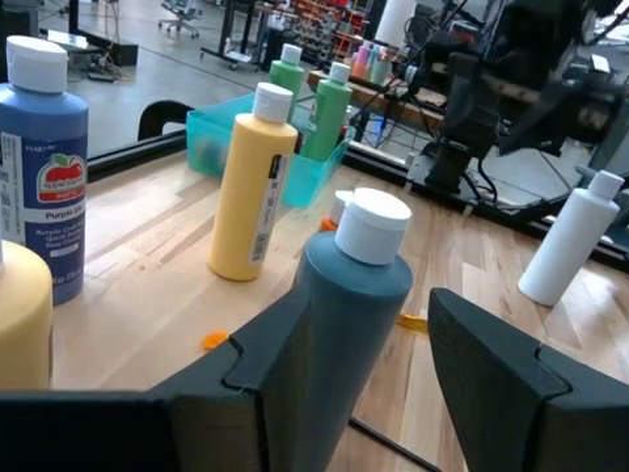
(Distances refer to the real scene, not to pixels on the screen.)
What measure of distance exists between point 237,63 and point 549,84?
4.429m

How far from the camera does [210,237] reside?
0.456 m

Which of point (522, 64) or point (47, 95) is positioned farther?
point (522, 64)

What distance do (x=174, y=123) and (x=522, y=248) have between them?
61.1 centimetres

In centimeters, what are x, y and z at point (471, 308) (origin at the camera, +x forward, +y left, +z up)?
(8.9, -3.3, -1.6)

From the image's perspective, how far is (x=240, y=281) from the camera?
403 millimetres

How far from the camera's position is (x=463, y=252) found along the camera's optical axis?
613 mm

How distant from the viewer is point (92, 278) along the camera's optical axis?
354 mm

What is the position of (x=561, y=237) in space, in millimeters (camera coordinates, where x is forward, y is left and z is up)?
(491, -295, -2)

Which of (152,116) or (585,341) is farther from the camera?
(152,116)

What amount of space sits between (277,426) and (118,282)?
12.82 inches

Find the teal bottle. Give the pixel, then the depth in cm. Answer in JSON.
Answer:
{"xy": [351, 302], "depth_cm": 16.4}

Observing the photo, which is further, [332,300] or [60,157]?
[60,157]

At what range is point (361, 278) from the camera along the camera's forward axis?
6.57 inches

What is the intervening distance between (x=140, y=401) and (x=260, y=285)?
0.375 metres

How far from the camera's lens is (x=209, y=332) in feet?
1.103

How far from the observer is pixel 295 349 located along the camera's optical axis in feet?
0.273

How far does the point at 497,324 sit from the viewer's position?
0.265 ft
